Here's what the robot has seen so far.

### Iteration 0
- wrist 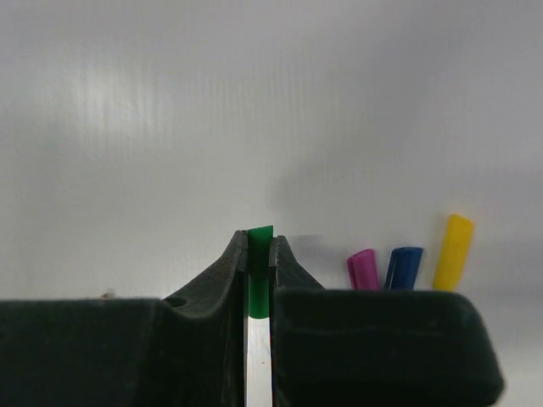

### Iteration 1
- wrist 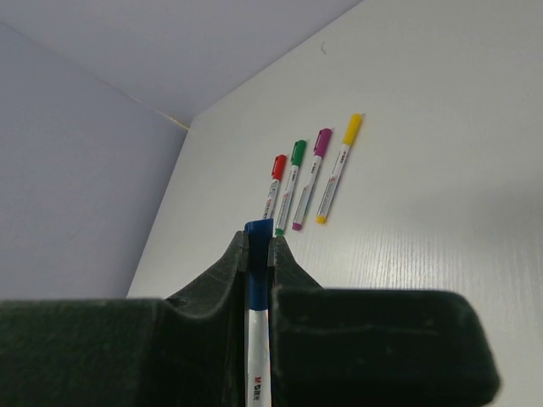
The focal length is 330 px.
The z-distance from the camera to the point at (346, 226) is 0.353 meters.
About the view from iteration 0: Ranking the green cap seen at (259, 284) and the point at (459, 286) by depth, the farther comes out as the point at (459, 286).
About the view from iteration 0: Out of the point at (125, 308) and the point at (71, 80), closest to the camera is the point at (125, 308).
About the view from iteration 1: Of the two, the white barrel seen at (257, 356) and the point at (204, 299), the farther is the white barrel seen at (257, 356).
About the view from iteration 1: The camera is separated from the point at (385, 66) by 0.414 meters.
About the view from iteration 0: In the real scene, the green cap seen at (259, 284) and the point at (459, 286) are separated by 0.117 meters, point to point.
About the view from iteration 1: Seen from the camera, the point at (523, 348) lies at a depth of 0.206 meters.
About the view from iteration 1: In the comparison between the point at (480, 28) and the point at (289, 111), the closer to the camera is the point at (480, 28).
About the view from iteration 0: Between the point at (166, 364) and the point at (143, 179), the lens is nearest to the point at (166, 364).
